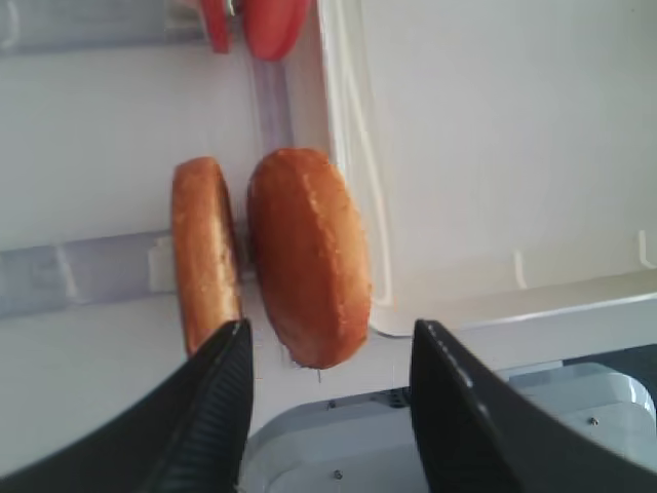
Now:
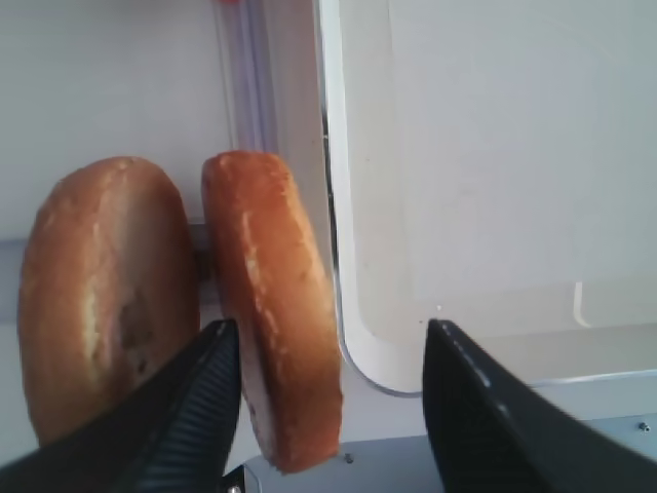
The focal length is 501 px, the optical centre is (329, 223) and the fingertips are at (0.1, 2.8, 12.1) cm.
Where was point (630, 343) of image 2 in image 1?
[557, 295]
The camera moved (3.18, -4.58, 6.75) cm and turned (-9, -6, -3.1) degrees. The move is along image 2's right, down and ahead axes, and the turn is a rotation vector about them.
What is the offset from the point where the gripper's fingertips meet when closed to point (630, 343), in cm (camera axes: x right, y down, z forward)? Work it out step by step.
Match in image 1: (557, 295)
Lens distortion: small
Corrected for the turn = (557, 295) rotated by (9, 6, 3.1) degrees = (618, 232)
Parallax in y = 232 - 343 = -111 px
Pixels from centre = 232 - 223 = 9 px
Depth = (focal length * move down - pixels from centre * move ahead) / parallax = (501 * (-4.58) - 9 * 6.75) / (-111) = (-2294.58 - 60.75) / (-111) = -2355.33 / (-111) = 21.2 cm
Right of the camera ~ 12.6 cm
Down from the camera ~ 5.0 cm
Offset = (right, down, depth) - fingertips = (12.6, 5.0, 21.2) - (0.1, 2.8, 12.1) = (12.5, 2.2, 9.1) cm
Between the fingers? no
